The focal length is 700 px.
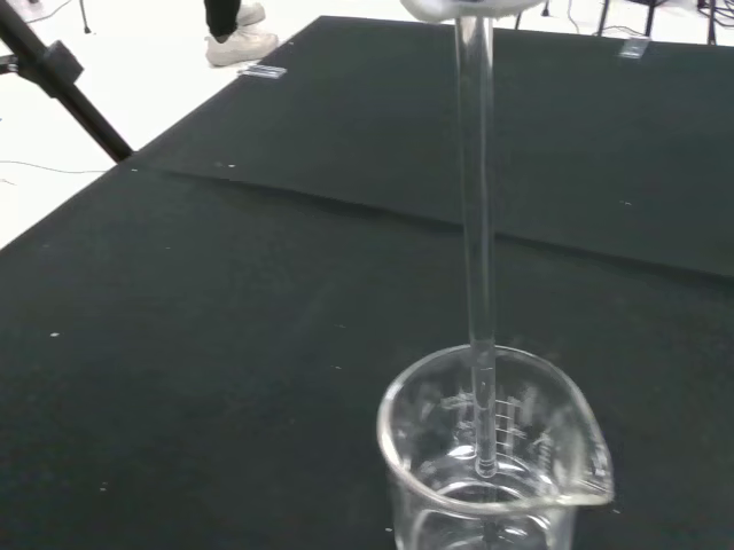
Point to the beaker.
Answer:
(493, 453)

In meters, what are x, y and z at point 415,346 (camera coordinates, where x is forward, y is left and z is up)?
(0.386, -0.025, -0.039)

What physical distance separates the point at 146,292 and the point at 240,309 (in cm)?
6.7

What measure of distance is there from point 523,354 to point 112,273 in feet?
1.028

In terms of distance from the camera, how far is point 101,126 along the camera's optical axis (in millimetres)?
586

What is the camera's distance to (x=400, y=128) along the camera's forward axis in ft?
1.880

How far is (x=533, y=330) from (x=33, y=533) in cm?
26.6

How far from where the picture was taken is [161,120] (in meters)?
2.277

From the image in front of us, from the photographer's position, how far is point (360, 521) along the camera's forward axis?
309 mm

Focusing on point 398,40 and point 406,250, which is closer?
point 406,250

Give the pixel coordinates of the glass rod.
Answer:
(477, 252)

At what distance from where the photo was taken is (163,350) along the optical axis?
0.403 meters

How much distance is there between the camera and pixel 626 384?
35.2cm

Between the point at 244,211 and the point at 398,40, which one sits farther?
the point at 398,40

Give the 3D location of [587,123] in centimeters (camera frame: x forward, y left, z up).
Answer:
(55.1, -17.0, 12.0)

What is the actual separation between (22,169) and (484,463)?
2.037 metres

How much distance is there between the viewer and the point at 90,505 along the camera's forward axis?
0.329 meters

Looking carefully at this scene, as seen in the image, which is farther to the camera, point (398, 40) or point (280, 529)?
point (398, 40)

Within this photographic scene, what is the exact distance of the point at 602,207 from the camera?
1.529 feet
